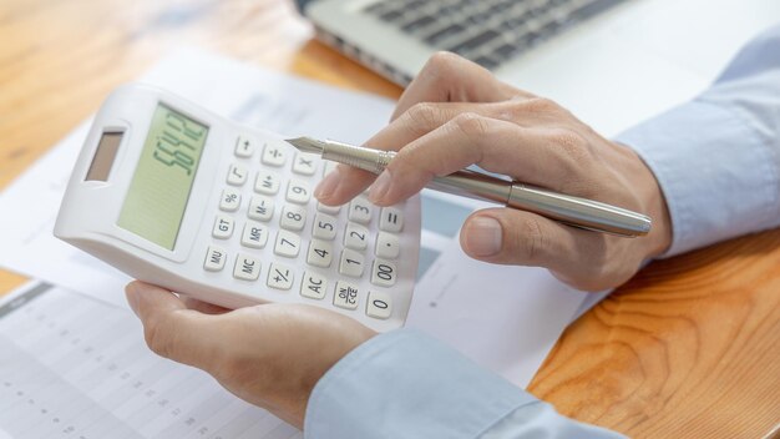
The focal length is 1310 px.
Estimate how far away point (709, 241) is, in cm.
55.0
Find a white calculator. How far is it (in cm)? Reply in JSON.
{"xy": [232, 215], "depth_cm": 50.4}
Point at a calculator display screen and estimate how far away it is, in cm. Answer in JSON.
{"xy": [163, 177], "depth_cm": 49.8}
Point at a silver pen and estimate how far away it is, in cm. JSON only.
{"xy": [496, 190], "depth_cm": 50.3}
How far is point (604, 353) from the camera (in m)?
0.511
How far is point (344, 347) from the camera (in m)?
0.466
